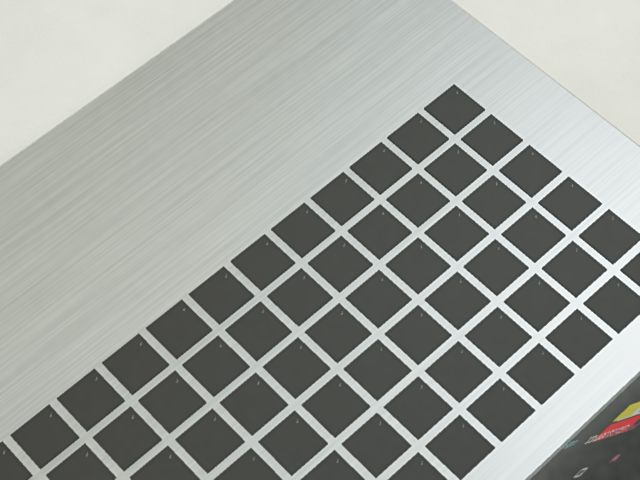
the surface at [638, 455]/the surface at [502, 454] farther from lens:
The surface at [502, 454]
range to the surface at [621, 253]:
50.5 centimeters
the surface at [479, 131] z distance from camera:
53.3 centimeters
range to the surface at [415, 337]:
48.9 centimeters
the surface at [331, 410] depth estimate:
47.6 centimeters
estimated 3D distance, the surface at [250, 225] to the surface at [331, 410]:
7.7 centimeters
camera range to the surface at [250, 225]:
51.4 centimeters
